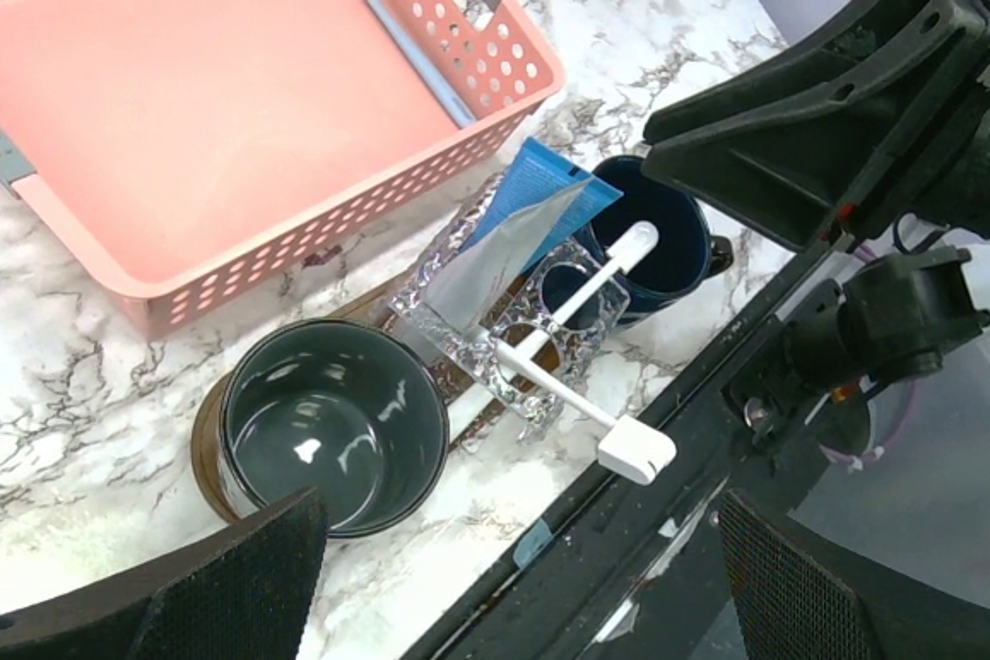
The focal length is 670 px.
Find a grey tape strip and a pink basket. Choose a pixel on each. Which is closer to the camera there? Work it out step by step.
Grey tape strip: at (537, 537), depth ~ 43.0 cm
Pink basket: at (202, 141), depth ~ 38.0 cm
Compare the depths: 38.0 < 43.0
Answer: pink basket
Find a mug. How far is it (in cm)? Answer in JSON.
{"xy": [686, 257], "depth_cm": 41.1}
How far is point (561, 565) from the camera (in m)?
0.429
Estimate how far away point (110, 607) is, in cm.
8.2
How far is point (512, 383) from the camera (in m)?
0.319
